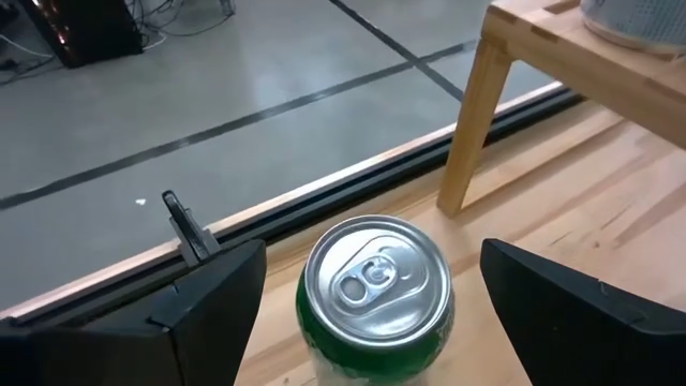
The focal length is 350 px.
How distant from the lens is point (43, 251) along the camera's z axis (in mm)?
1275

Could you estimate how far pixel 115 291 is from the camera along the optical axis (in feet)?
0.795

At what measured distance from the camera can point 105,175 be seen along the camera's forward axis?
1518mm

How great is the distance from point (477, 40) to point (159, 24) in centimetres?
218.7

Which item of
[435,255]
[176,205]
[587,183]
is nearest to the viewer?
[435,255]

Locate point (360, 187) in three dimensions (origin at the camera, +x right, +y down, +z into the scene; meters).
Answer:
(0.013, -0.008, 0.295)

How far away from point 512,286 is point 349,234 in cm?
6.4

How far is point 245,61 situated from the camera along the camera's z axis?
2107 mm

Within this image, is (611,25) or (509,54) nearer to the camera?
(611,25)

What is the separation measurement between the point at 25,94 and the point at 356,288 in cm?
262.5

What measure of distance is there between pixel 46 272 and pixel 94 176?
469 mm

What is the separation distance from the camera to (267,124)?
1.722m

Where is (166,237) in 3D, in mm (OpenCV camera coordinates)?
(-674, 156, 1305)

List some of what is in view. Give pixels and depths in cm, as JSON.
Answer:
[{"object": "green can", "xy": [374, 284], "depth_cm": 12.3}]

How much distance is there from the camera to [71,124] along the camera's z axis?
175.3 centimetres

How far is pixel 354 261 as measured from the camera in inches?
5.10

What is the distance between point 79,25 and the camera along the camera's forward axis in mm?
1981

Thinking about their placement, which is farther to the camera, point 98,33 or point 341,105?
point 98,33
